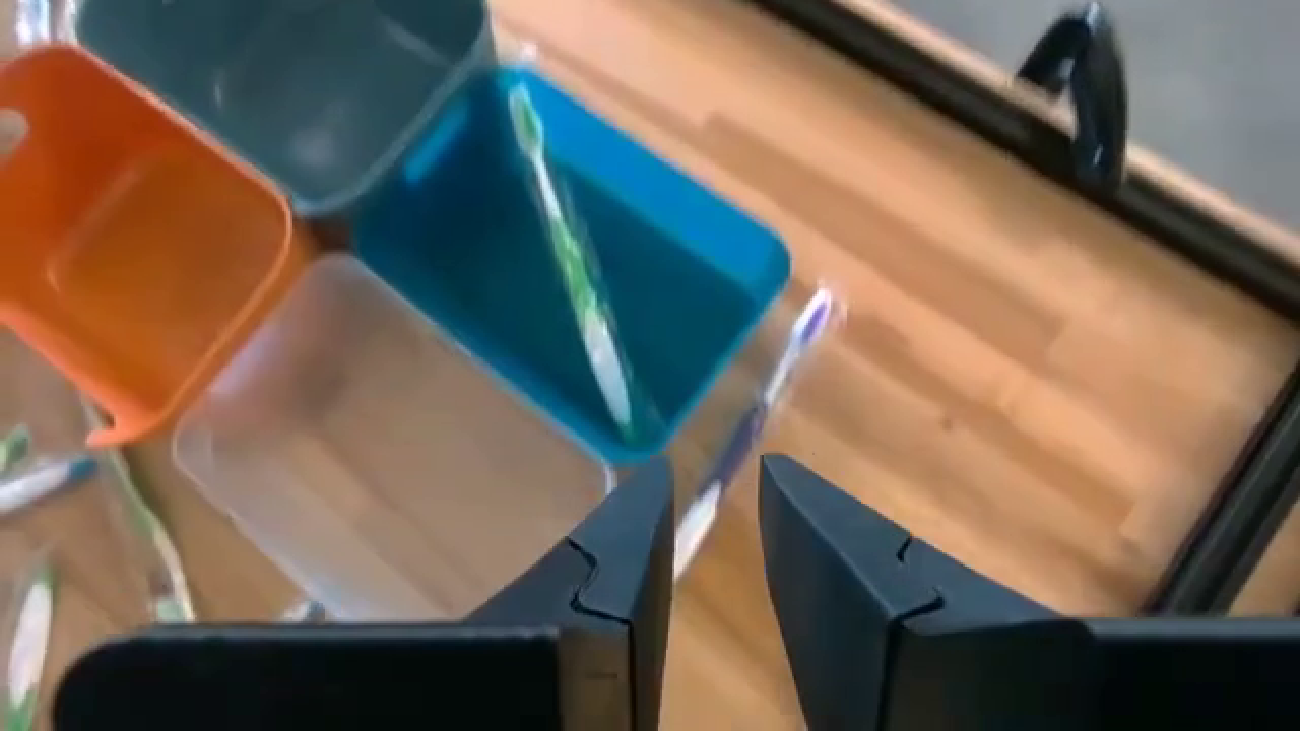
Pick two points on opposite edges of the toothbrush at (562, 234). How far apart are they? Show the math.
Actual size ~ 18.1 cm
Edge pixels: (508, 92), (637, 428)
Apparent size = sqrt((637 - 508)**2 + (428 - 92)**2) = 360 px
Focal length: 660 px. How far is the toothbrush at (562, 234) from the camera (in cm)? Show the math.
Depth = focal length * actual size / apparent size = 660 * 18.1 / 360 = 33.2 cm
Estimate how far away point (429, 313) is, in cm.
32.0
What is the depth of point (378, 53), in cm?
41.2
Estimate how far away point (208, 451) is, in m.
0.374
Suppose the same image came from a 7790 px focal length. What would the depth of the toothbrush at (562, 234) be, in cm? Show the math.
Depth = focal length * actual size / apparent size = 7790 * 18.1 / 360 = 391.7 cm
